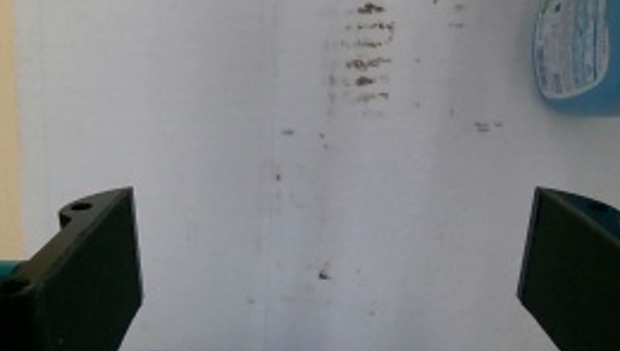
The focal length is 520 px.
- Along the viewing direction, how far away is the spot at pixel (51, 34)? I need it in mm.
- 379 mm.
- What is the distance between the camera and the spot at pixel (342, 216)? I need it in mm.
- 357 mm.
- Work out whether the spot at pixel (544, 239) or the spot at pixel (275, 22) is the more distant one.
- The spot at pixel (275, 22).
- Next: the spot at pixel (485, 103) or the spot at pixel (82, 237), which is closer to the camera?
- The spot at pixel (82, 237).
